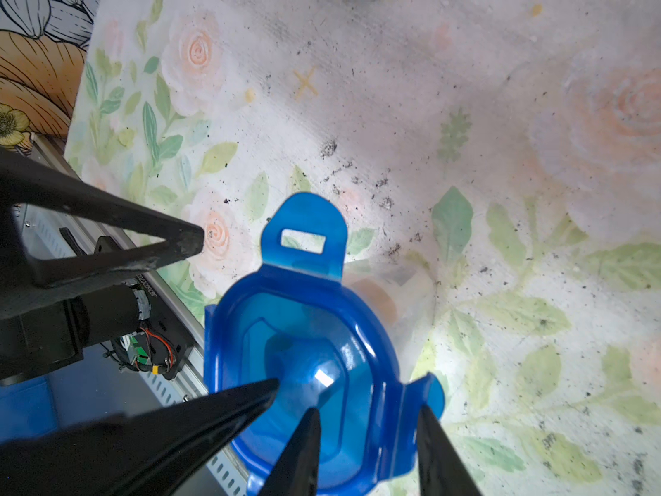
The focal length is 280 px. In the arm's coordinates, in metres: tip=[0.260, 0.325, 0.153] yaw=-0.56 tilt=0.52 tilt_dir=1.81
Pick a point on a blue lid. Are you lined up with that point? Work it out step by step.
Blue lid: pixel (292, 327)
Where the gripper would land: (377, 402)
Error right in the picture ~ -0.035 m
Error up in the picture ~ 0.023 m
Picture right, in the arm's axes = (cos(yaw), sin(yaw)) = (cos(-0.56), sin(-0.56)) = (0.847, -0.531)
Picture up, in the arm's axes = (-sin(yaw), cos(yaw)) = (0.531, 0.847)
Move = error right * picture right + error up * picture up = -0.035 * (0.847, -0.531) + 0.023 * (0.531, 0.847) = (-0.017, 0.038) m
Target = tip + move = (0.260, 0.325) + (-0.017, 0.038) = (0.243, 0.363) m
Distance to move = sqrt((-0.017)**2 + 0.038**2) = 0.042 m
Lined up (within 0.02 m)? 0.042 >= 0.02, so no
